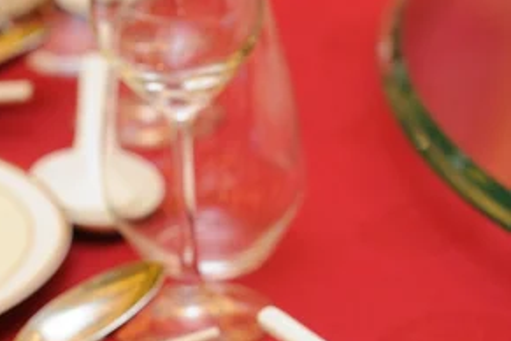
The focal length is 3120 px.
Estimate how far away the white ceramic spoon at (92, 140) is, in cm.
162.3
